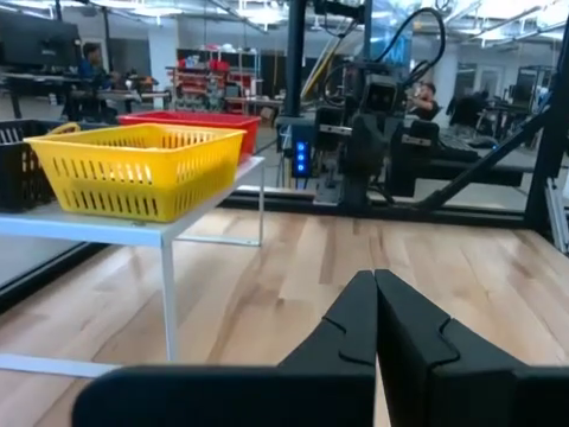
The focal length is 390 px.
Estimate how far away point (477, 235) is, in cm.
70.9
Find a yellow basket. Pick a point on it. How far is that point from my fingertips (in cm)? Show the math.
Where the fingertips would meet: at (375, 284), depth ~ 11.0 cm
Yellow basket: at (140, 171), depth ~ 27.1 cm
Ahead = object depth - fingertip depth = 27.1 - 11.0 = 16.1 cm
Right of the fingertips ~ -15.2 cm
Down from the fingertips ~ -5.2 cm
Straight-line distance = sqrt(ahead**2 + right**2 + down**2) = sqrt(16.1**2 + (-15.2)**2 + (-5.2)**2) = 22.7 cm
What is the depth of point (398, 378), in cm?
7.7
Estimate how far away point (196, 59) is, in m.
3.48
